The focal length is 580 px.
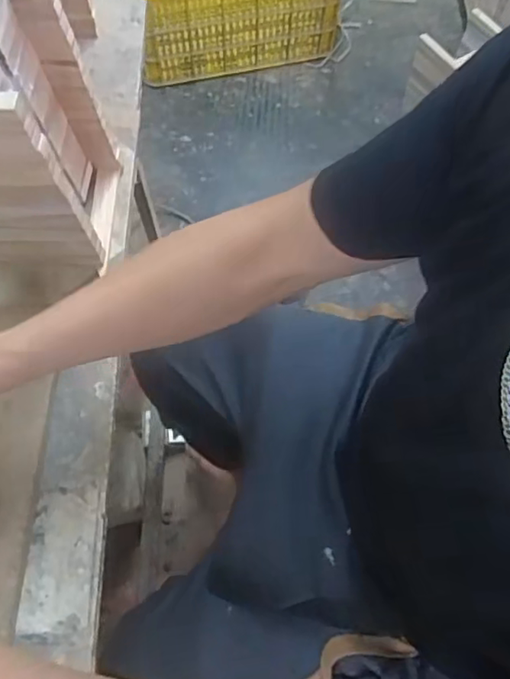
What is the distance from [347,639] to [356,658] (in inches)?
0.71

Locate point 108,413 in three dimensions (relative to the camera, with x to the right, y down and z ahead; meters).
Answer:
(-0.162, 0.081, 0.642)

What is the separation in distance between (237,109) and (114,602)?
127.2 cm

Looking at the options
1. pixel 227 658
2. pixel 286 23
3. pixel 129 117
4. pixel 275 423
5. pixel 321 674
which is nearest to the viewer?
pixel 321 674

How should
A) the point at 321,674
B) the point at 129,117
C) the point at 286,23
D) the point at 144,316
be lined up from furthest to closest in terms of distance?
the point at 286,23 > the point at 129,117 > the point at 321,674 > the point at 144,316

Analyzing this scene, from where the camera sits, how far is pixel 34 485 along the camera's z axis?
0.588 metres

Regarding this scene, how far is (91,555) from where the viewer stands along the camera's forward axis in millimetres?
587

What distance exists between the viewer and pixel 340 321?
0.707m

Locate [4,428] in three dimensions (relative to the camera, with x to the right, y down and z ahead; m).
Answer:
(-0.259, 0.091, 0.597)

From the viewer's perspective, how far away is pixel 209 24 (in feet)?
4.993

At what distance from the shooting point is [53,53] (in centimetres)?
56.8

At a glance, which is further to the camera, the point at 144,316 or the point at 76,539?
the point at 76,539

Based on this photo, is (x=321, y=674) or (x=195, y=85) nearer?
(x=321, y=674)

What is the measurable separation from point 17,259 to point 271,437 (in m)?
0.371

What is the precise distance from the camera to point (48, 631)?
1.830ft

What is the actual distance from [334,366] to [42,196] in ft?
1.227

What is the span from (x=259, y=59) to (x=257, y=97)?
0.396 feet

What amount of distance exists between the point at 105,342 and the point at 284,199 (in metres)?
0.186

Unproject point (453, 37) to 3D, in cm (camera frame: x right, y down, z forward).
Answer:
(58.5, -89.2, 166.6)

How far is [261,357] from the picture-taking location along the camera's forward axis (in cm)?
72.8

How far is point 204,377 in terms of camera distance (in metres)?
0.747

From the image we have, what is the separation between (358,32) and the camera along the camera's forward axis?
1.696m

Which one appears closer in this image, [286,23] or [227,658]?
[227,658]
